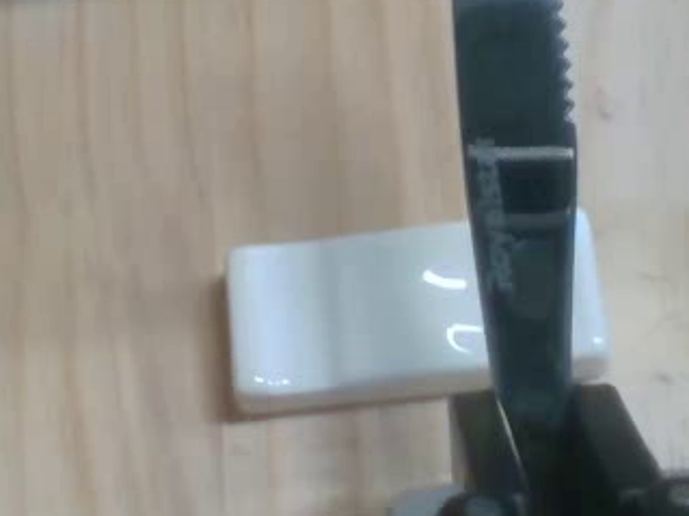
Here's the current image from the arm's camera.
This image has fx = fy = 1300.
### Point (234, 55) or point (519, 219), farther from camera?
point (234, 55)

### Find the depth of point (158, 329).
about 10.8 inches

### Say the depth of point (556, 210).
about 6.6 inches

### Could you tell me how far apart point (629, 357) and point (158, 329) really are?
about 3.8 inches

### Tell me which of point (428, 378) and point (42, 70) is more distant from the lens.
point (42, 70)

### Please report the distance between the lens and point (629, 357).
about 10.4 inches

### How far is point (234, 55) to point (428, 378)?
about 3.5 inches

